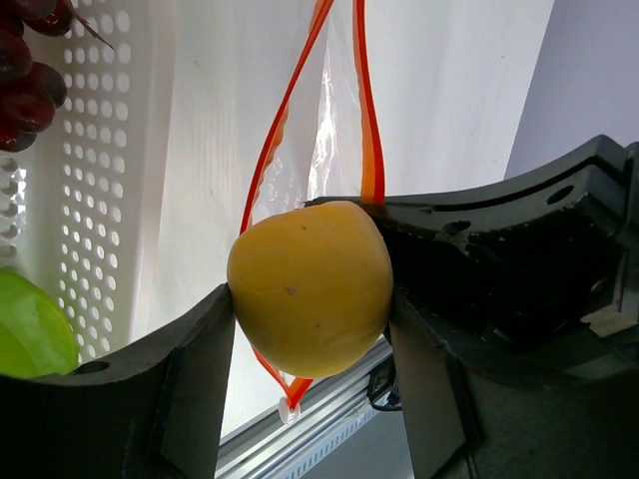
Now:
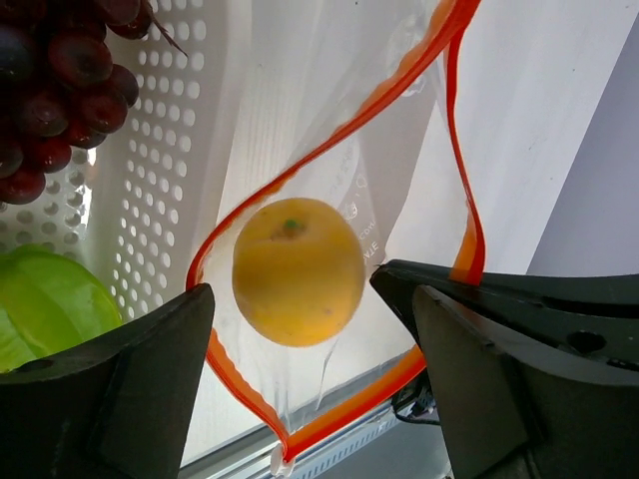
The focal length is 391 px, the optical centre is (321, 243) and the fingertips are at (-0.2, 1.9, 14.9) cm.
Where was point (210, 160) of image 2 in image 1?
[147, 151]
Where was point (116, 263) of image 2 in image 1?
[61, 273]
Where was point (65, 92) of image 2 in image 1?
out of view
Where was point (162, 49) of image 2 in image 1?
[87, 45]
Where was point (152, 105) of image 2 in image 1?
[83, 104]
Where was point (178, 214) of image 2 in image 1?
[120, 211]
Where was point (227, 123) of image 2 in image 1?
[160, 113]
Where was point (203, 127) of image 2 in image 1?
[136, 119]
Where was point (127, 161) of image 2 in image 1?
[63, 165]
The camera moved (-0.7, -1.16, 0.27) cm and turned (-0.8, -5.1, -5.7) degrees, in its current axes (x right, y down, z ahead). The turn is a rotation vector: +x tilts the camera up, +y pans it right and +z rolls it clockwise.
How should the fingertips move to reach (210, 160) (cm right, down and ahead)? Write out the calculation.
Same point in image 1: (147, 151)
Lens distortion: small
With the camera's turn undone = (147, 151) rotated by (0.8, 5.1, 5.7) degrees = (196, 134)
Parallax in y = 134 − 160 = -26 px
Pixels from centre = 134 − 243 = -109 px
Depth = (focal length × move down − pixels from centre × move ahead) / parallax = (391 × (-1.16) − (-109) × 0.27) / (-26) = (-453.56 − (-29.43)) / (-26) = -424.13 / (-26) = 16.3 cm
Right of the camera = (x − centre x) × depth / focal length = (210 − 321) × 16.3 / 391 = -4.6 cm
Down from the camera = (y − centre y) × depth / focal length = (160 − 243) × 16.3 / 391 = -3.5 cm
From the fingertips = (right, down, depth) − fingertips = (-4.6, -3.5, 16.3) − (-0.2, 1.9, 14.9) = (-4.4, -5.4, 1.4) cm
Is that point where the fingertips would close? no
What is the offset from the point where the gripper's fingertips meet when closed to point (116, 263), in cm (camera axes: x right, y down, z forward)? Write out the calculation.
Same point in image 1: (61, 273)
Lens distortion: small
With the camera's turn undone = (61, 273) rotated by (0.8, 5.1, 5.7) degrees = (107, 243)
Parallax in y = 243 − 263 = -20 px
Pixels from centre = 243 − 243 = 0 px
Depth = (focal length × move down − pixels from centre × move ahead) / parallax = (391 × (-1.16) − 0 × 0.27) / (-20) = (-453.56 − 0) / (-20) = -453.56 / (-20) = 22.7 cm
Right of the camera = (x − centre x) × depth / focal length = (116 − 321) × 22.7 / 391 = -11.9 cm
Down from the camera = (y − centre y) × depth / focal length = (263 − 243) × 22.7 / 391 = 1.2 cm
From the fingertips = (right, down, depth) − fingertips = (-11.9, 1.2, 22.7) − (-0.2, 1.9, 14.9) = (-11.7, -0.7, 7.8) cm
Is that point where the fingertips would close? no
